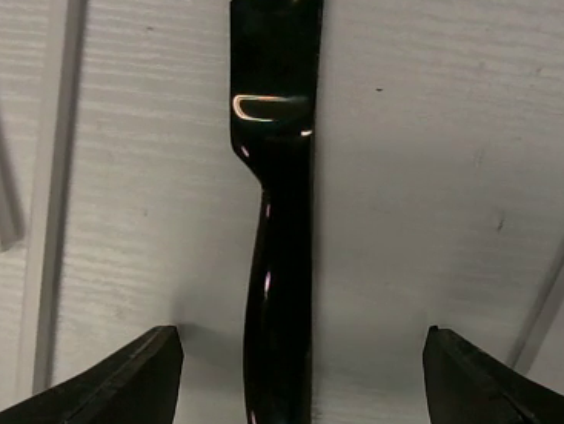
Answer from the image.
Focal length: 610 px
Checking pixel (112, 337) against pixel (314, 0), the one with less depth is pixel (314, 0).
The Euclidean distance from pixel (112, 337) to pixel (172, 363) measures 19 mm.
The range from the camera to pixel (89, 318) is 150 mm.
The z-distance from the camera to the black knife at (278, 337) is 145 mm.
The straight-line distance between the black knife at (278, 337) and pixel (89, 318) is 47 mm.
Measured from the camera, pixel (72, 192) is 142 mm away.
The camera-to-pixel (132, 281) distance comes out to 147 mm.
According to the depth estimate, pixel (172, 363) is 143 mm from the camera.
